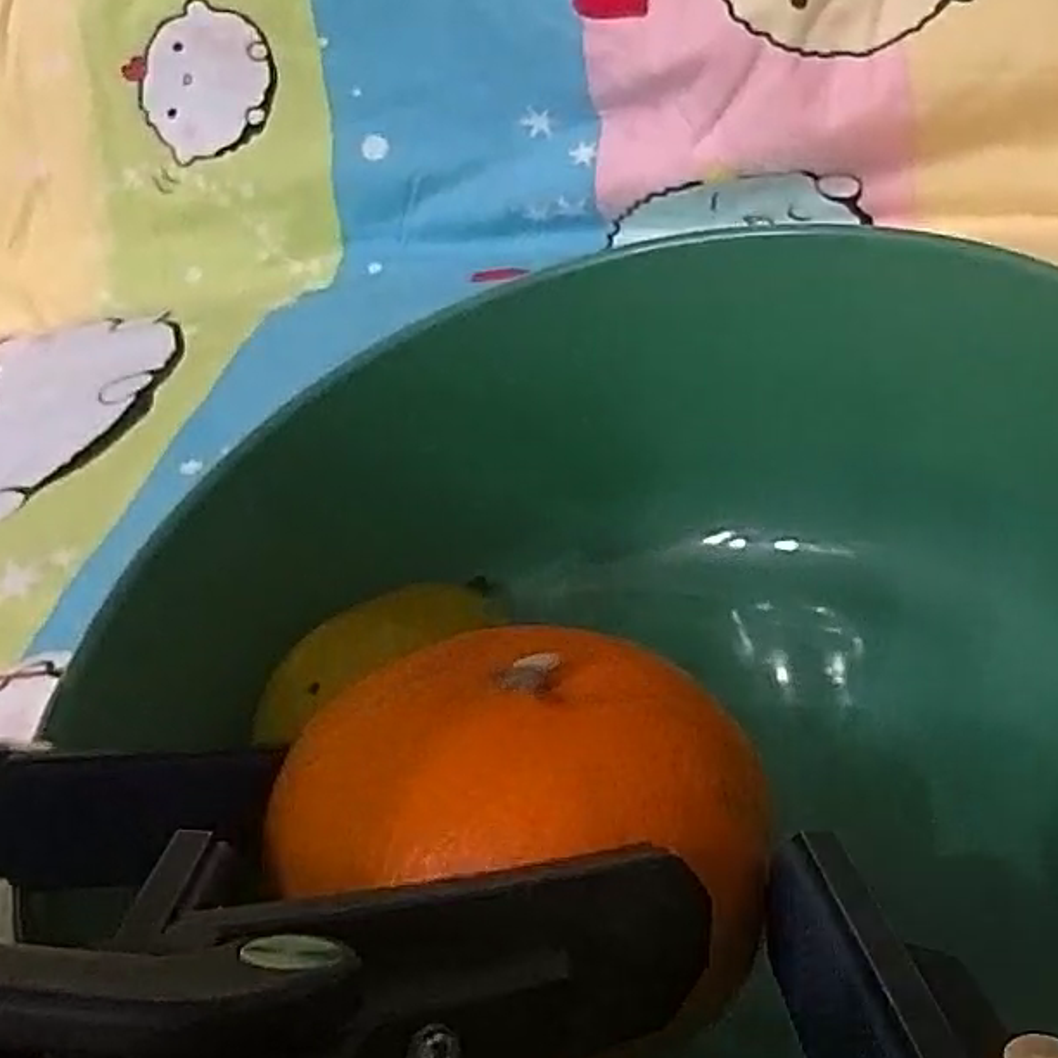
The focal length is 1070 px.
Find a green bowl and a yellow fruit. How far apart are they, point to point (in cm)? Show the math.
Green bowl: at (1036, 619), depth ≈ 19.6 cm
Yellow fruit: at (431, 604), depth ≈ 20.8 cm
Gap in the image plane ≈ 12.2 cm
Depth gap = 20.8 − 19.6 = 1.2 cm
Total distance = √(gap in the image plane² + depth gap²) = √(12.2² + 1.2²) = 12.3 cm
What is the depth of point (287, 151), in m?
0.43
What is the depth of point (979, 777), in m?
0.19
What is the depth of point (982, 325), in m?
0.19
